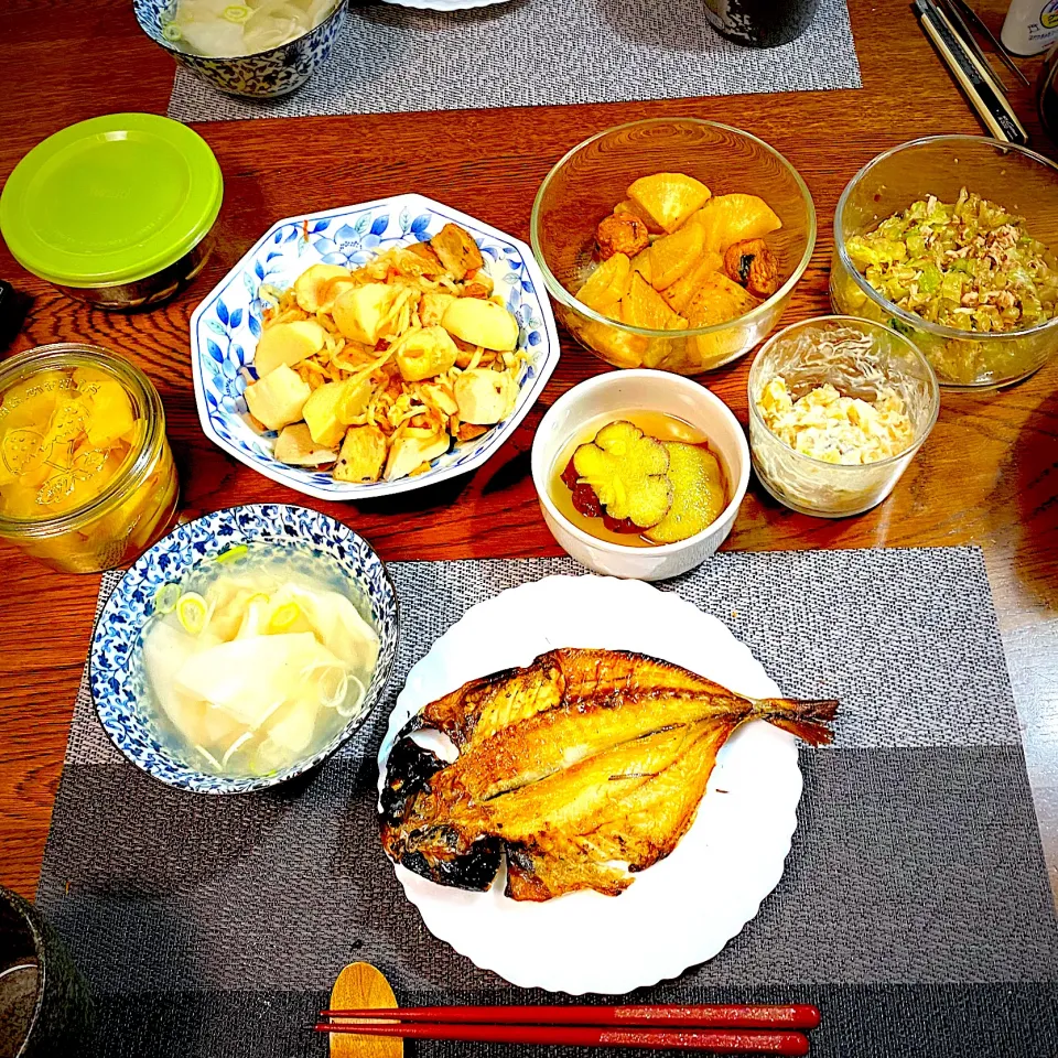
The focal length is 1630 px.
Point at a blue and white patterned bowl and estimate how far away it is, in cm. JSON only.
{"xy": [353, 248], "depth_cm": 88.1}
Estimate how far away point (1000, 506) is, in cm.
82.2
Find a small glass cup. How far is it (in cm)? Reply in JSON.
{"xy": [851, 378], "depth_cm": 82.9}
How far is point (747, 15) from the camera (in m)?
0.964
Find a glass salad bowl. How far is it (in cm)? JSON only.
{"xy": [607, 189], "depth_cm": 90.6}
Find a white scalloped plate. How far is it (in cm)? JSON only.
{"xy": [670, 886], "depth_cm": 72.4}
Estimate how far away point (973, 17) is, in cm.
97.7
